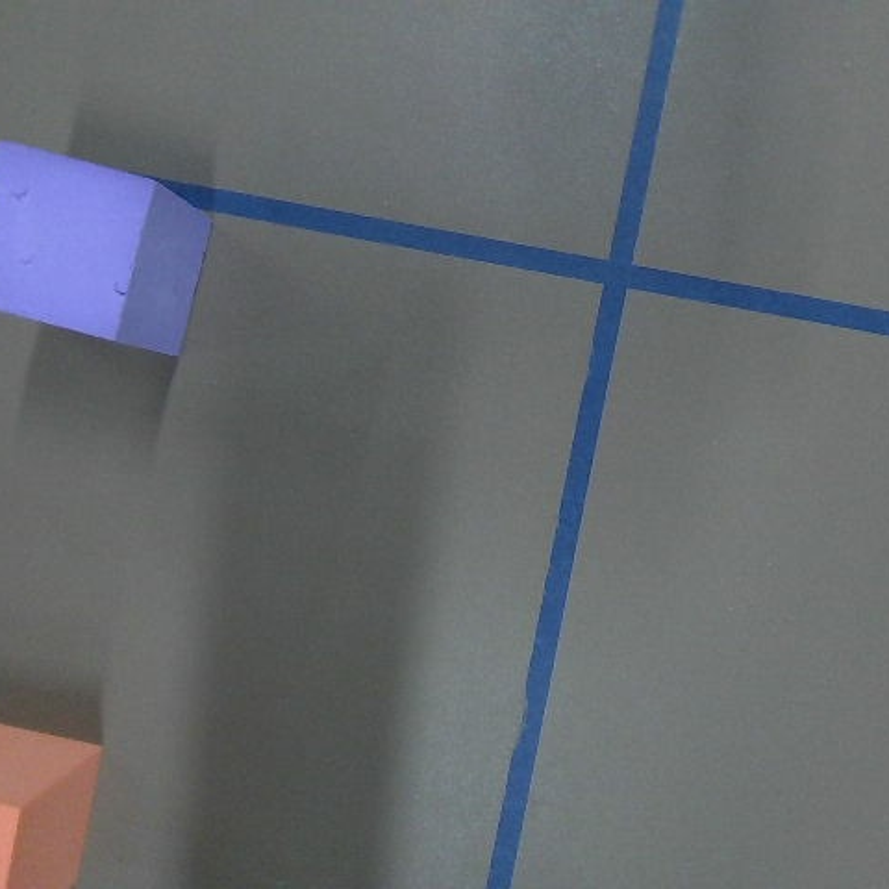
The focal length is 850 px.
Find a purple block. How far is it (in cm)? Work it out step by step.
Position in the image: (86, 249)
Opposite edges: (67, 326), (108, 169)
Apparent size = sqrt((108 - 67)^2 + (326 - 169)^2) = 162 px
Actual size ≈ 5.9 cm
Distance = focal length * actual size / apparent size = 850 * 5.9 / 162 = 31.0 cm
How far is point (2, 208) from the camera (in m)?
0.308
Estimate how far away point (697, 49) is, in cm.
36.1
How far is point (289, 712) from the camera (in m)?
0.365
